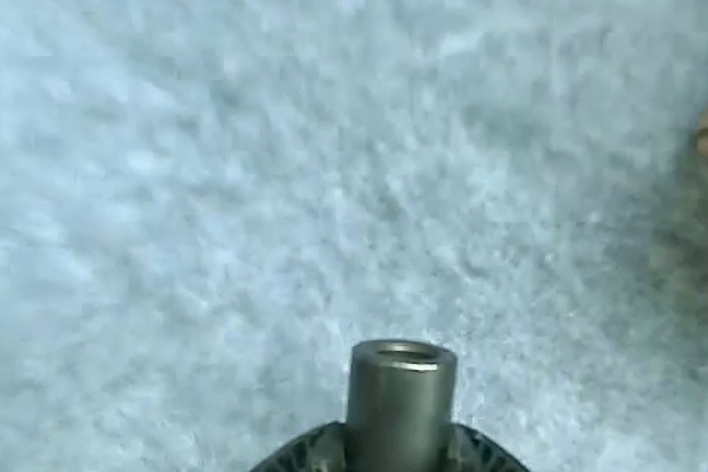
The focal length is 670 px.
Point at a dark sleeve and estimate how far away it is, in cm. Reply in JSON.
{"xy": [400, 435], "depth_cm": 10.8}
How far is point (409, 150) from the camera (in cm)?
13.9
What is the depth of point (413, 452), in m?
0.108
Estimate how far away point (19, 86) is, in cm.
13.9
